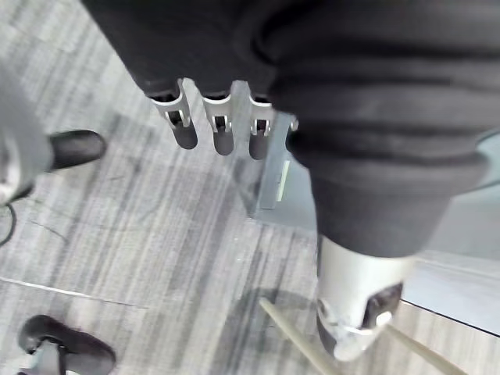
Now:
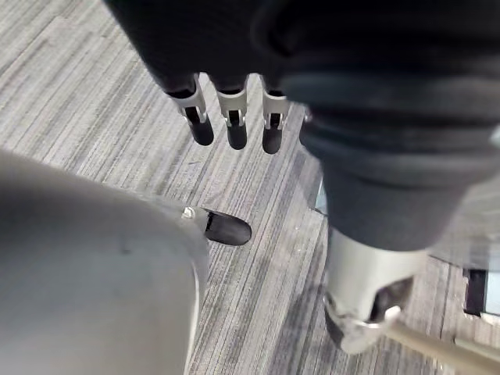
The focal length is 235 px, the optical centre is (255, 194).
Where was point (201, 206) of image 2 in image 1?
[131, 227]
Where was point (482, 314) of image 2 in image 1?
hidden
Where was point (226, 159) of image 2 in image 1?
[158, 172]
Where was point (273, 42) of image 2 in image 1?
on the gripper
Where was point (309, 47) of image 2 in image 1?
on the gripper
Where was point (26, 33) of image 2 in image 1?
out of view
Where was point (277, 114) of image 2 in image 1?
moved
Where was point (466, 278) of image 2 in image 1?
hidden
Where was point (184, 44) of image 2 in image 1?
on the gripper
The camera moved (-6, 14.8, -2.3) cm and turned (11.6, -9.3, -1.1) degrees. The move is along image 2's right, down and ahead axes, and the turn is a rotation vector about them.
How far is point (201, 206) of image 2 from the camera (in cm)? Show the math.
In image 1: (131, 227)
Lens distortion: small
Without the rotation = (131, 227) rotated by (-11.6, 9.3, 1.1) degrees = (171, 272)
Parallax in y = 272 - 206 = 66 px
Pixels from centre = 272 - 194 = 78 px
Depth = (focal length · move down - pixels from centre · move ahead) / parallax = (235 · 14.8 - 78 · (-2.3)) / 66 = (3478 - (-179.4)) / 66 = 3657.4 / 66 = 55.4 cm
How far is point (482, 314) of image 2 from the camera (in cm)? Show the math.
In image 1: hidden, so can't triangulate
Estimated depth ≈ 60.8 cm
